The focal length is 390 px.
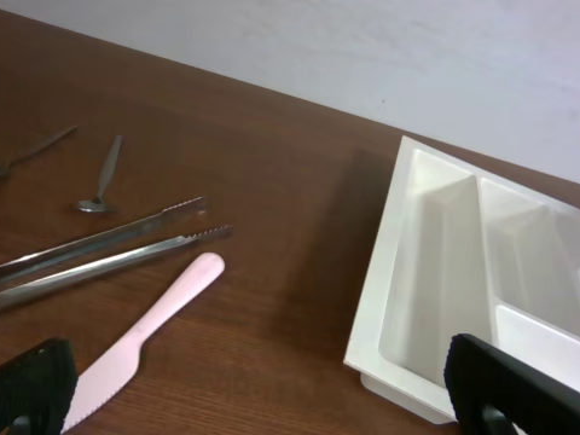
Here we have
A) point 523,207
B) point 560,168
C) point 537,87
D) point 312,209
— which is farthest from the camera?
point 560,168

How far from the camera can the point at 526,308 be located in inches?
14.86

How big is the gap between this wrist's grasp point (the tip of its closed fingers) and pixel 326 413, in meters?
0.177

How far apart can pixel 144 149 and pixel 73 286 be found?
0.590ft

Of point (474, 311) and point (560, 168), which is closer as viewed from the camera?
point (474, 311)

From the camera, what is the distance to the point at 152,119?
0.438 m

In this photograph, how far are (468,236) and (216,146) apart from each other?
274 mm

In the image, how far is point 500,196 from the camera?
44.2cm

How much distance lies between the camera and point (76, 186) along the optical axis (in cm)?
32.4

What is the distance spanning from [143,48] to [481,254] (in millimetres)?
524

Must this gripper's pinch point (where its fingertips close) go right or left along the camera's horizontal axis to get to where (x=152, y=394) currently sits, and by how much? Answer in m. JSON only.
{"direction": "left", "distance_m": 0.072}

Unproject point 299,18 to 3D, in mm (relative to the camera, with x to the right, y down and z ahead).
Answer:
(11, -269, 532)

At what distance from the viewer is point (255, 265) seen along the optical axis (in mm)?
320

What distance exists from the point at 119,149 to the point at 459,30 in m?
0.458

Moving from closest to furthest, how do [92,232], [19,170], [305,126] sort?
[92,232] < [19,170] < [305,126]

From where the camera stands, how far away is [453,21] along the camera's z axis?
0.524 metres

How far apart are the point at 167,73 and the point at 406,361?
468 mm

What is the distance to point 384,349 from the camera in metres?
0.294

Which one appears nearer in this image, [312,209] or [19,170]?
[19,170]

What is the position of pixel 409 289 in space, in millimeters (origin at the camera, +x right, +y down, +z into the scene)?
(104, 63, 353)

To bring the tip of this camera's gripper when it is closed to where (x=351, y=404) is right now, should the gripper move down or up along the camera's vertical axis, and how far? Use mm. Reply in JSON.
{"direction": "down", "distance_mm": 87}

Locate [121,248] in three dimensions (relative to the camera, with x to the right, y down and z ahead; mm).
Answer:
(-128, 23, 290)

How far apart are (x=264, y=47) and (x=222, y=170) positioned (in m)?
0.250

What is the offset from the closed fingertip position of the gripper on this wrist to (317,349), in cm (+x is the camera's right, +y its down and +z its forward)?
(2.6, 6.0, 18.4)

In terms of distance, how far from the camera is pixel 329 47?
55.3 cm

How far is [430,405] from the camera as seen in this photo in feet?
0.709

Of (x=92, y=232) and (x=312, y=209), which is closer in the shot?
(x=92, y=232)
